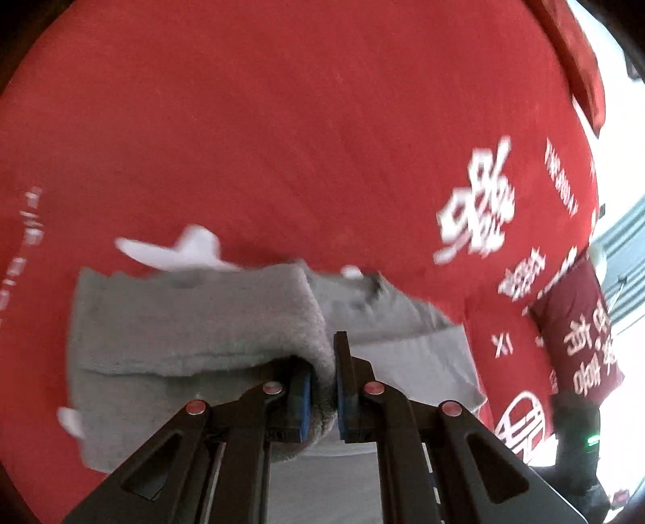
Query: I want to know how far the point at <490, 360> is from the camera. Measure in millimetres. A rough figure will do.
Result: 457 mm or so.
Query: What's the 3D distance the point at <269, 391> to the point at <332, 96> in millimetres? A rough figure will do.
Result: I'd say 224 mm.
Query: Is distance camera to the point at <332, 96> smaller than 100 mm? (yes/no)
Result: No.
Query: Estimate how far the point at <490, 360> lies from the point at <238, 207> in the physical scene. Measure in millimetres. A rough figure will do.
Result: Close to 594 mm.
